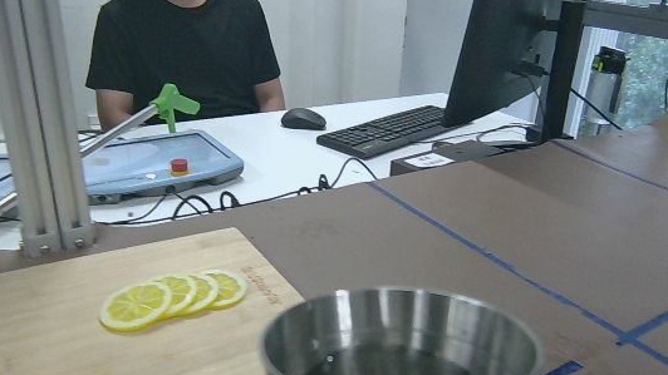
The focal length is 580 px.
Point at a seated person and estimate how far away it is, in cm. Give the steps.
Position in the image: (186, 31)
Edges: (96, 20), (259, 3)
Size in the image = sqrt((259 - 96)^2 + (20 - 3)^2) = 164 px
Actual size ≈ 43.1 cm
Distance = focal length * actual size / size in the image = 580 * 43.1 / 164 = 152.4 cm
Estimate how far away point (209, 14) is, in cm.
156.1
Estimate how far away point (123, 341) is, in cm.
44.9
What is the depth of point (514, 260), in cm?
64.0
